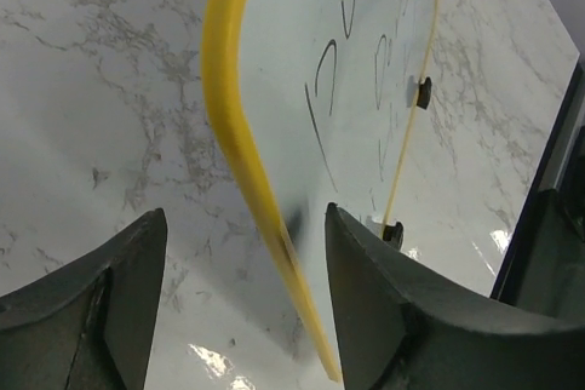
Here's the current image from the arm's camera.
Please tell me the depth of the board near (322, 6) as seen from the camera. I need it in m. around 0.141 m
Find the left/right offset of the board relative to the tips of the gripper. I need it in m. right: 0.024 m
